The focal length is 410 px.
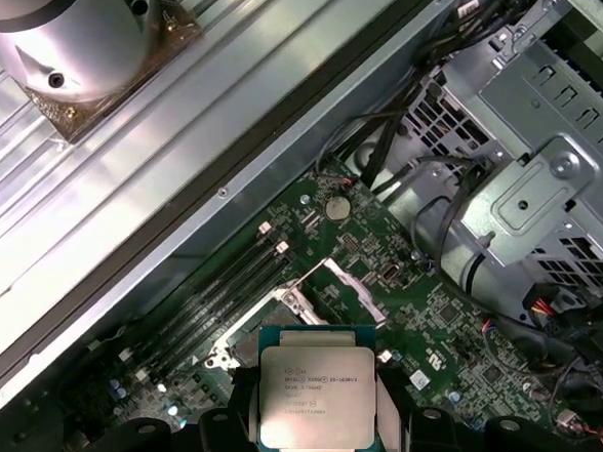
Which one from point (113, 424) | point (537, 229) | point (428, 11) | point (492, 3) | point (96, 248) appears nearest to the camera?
point (428, 11)

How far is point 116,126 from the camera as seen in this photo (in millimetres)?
367

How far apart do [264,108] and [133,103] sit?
4.75 inches

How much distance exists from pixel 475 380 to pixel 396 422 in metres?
0.246

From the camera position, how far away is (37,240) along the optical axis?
1.181 ft

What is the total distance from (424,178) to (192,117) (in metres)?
0.214

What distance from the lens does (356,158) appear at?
1.164ft

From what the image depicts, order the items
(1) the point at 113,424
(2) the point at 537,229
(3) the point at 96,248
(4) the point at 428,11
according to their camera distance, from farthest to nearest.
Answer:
1. (3) the point at 96,248
2. (1) the point at 113,424
3. (2) the point at 537,229
4. (4) the point at 428,11

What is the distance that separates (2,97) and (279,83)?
26.0 cm

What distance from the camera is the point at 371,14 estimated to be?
37.2 cm

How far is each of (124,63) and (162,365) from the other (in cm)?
25.4

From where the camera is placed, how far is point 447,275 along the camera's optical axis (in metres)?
0.327

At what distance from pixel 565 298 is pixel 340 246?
170 mm

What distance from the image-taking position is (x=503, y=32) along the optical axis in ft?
0.819

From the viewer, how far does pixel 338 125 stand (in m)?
0.290

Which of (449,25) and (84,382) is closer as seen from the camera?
(449,25)

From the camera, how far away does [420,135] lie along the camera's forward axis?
33.7cm

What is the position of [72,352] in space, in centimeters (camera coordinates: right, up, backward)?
(-14.9, -8.2, -25.9)

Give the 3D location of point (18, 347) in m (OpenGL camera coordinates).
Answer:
(-0.128, -0.056, -0.180)

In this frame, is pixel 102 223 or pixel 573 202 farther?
pixel 102 223

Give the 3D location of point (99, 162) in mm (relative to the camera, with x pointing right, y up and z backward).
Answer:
(-184, 58, -365)

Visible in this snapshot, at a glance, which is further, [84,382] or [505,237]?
[84,382]

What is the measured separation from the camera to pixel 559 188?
0.253m
